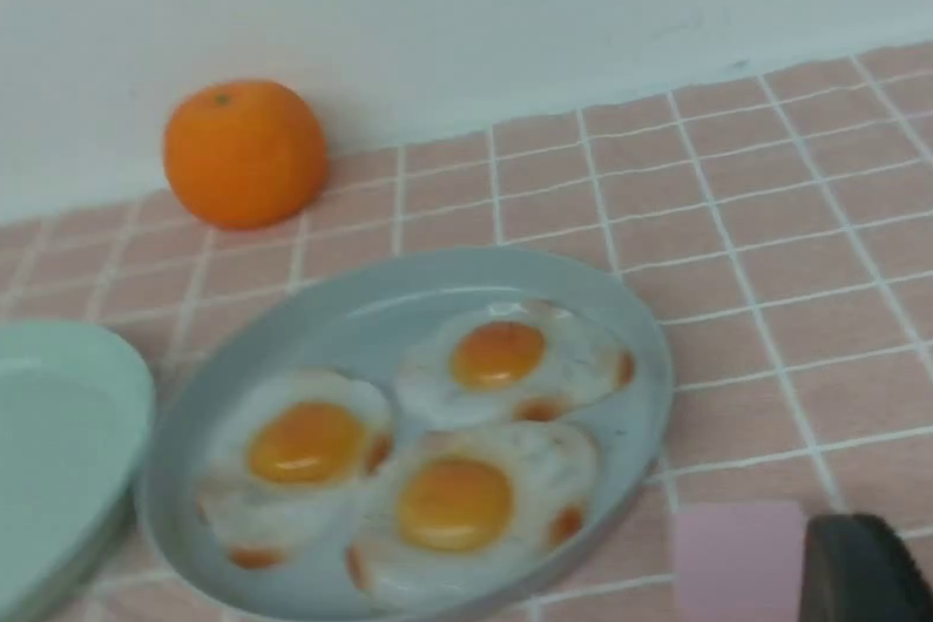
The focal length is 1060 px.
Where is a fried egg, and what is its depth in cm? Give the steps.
Position in the image: (304, 432)
Opposite edges: (215, 538), (364, 383)
Span in the image = √((364 - 215)² + (538 - 383)²) = 215 px
Physical span ≈ 7.8 cm
Distance = focal length × physical span / span in the image = 1060 × 7.8 / 215 = 38.5 cm
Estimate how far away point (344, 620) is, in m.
0.319
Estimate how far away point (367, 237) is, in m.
0.498
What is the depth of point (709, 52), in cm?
55.7
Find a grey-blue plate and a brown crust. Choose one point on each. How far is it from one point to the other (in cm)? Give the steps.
Grey-blue plate: at (346, 326), depth ≈ 43.2 cm
Brown crust: at (252, 559), depth ≈ 34.4 cm
Offset across the image ≈ 7.7 cm
Depth offset = 43.2 - 34.4 = 8.8 cm
Straight-line distance = √(offset across the image² + depth offset²) = √(7.7² + 8.8²) = 11.7 cm
